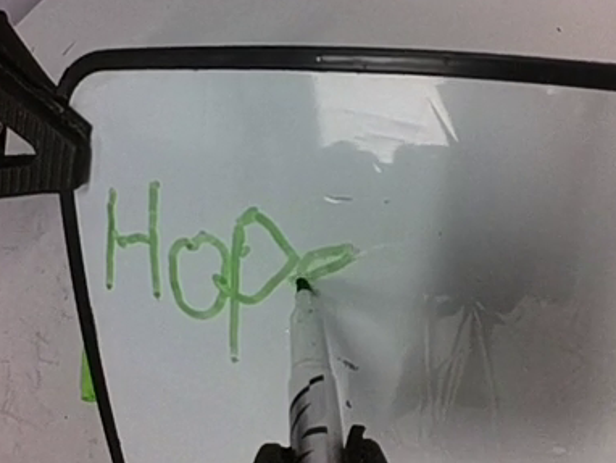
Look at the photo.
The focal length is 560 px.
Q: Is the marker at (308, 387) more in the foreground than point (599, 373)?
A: yes
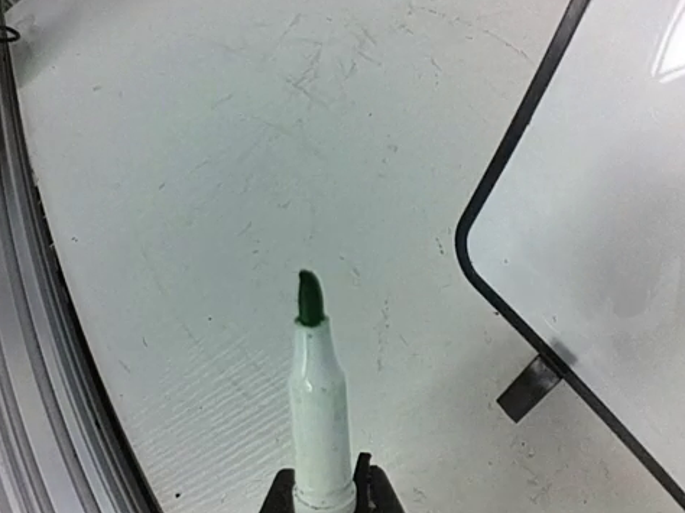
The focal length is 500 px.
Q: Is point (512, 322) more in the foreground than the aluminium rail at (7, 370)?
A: yes
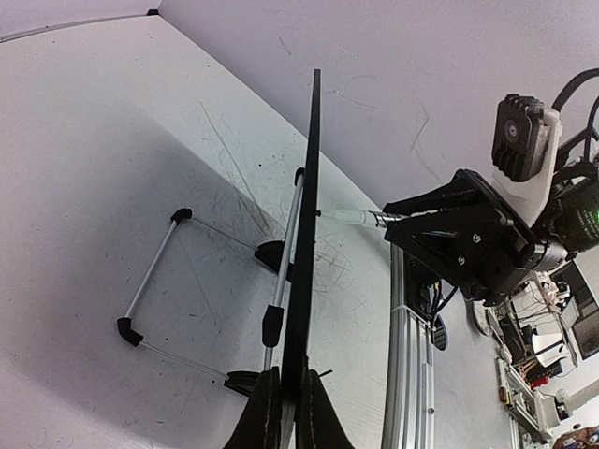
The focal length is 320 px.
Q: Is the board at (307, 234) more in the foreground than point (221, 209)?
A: yes
